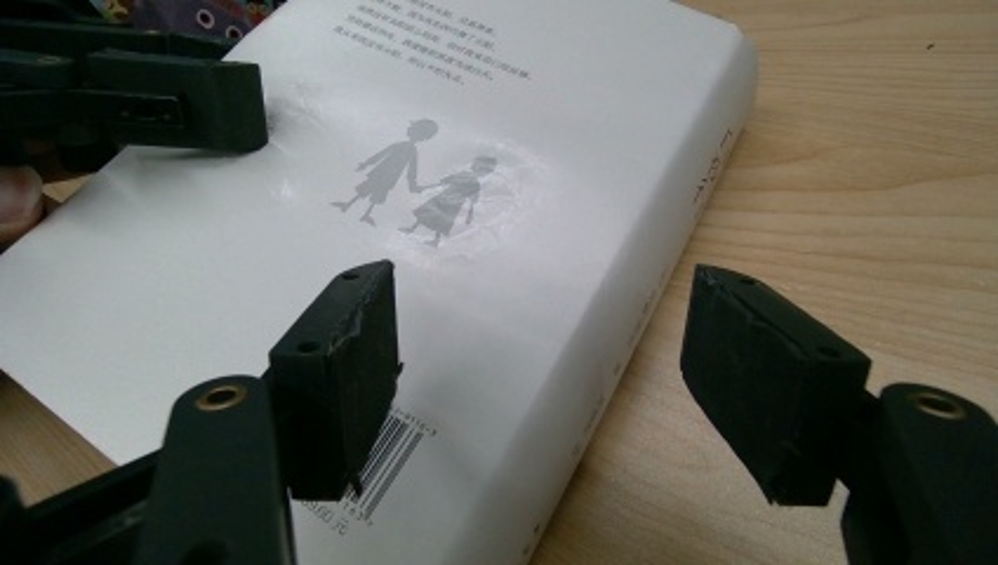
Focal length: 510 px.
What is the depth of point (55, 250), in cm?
14.7
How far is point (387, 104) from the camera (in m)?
0.16
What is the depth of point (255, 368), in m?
0.12
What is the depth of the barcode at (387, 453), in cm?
9.7
